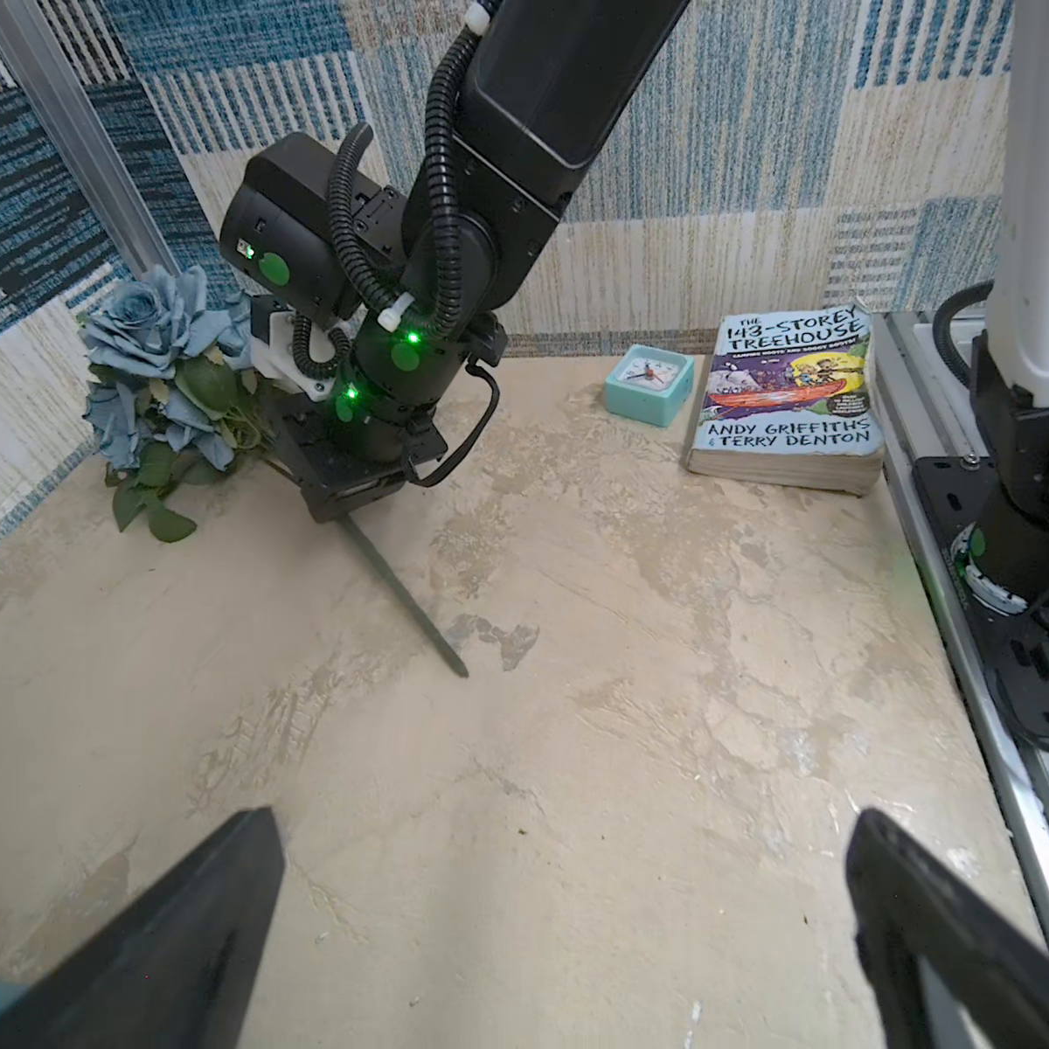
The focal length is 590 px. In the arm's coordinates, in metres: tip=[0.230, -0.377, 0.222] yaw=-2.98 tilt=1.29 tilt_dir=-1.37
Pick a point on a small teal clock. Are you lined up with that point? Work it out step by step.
Small teal clock: at (650, 384)
Where the gripper would land if lowered straight down: (625, 1046)
Error right in the picture ≈ 0.061 m
Error up in the picture ≈ 0.397 m
Picture right, in the arm's axes = (cos(yaw), sin(yaw)) = (cos(-2.98), sin(-2.98)) = (-0.987, -0.161)
Picture up, in the arm's axes = (-sin(yaw), cos(yaw)) = (0.161, -0.987)
Move = error right * picture right + error up * picture up = 0.061 * (-0.987, -0.161) + 0.397 * (0.161, -0.987) = (0.004, -0.402) m
Target = tip + move = (0.230, -0.377) + (0.004, -0.402) = (0.234, -0.779) m
Length of the move = sqrt(0.004^2 + (-0.402)^2) = 0.402 m
Lined up (within 0.02 m)? 0.402 >= 0.02, so no
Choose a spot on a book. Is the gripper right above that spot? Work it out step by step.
Book: at (784, 424)
Where the gripper would land if lowered straight down: (625, 1046)
Error right in the picture ≈ 0.154 m
Error up in the picture ≈ 0.330 m
Picture right, in the arm's axes = (cos(yaw), sin(yaw)) = (cos(-2.98), sin(-2.98)) = (-0.987, -0.161)
Picture up, in the arm's axes = (-sin(yaw), cos(yaw)) = (0.161, -0.987)
Move = error right * picture right + error up * picture up = 0.154 * (-0.987, -0.161) + 0.330 * (0.161, -0.987) = (-0.099, -0.351) m
Target = tip + move = (0.230, -0.377) + (-0.099, -0.351) = (0.131, -0.728) m
Length of the move = sqrt((-0.099)^2 + (-0.351)^2) = 0.365 m
Lined up (within 0.02 m)? 0.365 >= 0.02, so no
